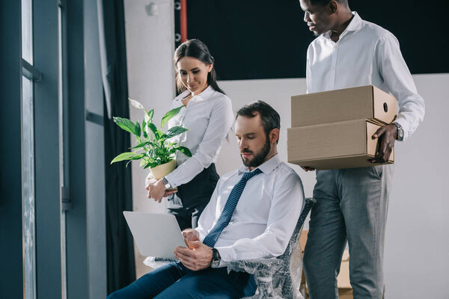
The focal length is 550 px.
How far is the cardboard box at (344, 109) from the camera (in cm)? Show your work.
Edges: (290, 107), (397, 104)
Actual span ≈ 37.7 cm
Span in the image = √((397 - 290)² + (107 - 104)²) = 107 px
Distance = focal length × actual span / span in the image = 550 × 37.7 / 107 = 193.8 cm
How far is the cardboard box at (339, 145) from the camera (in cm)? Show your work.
Edges: (287, 147), (378, 142)
Actual span ≈ 31.8 cm
Span in the image = √((378 - 287)² + (147 - 142)²) = 91 px
Distance = focal length × actual span / span in the image = 550 × 31.8 / 91 = 192.2 cm
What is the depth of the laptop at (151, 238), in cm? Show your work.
Edges: (123, 211), (186, 246)
Actual span ≈ 28.6 cm
Span in the image = √((186 - 123)² + (246 - 211)²) = 72 px
Distance = focal length × actual span / span in the image = 550 × 28.6 / 72 = 218.5 cm
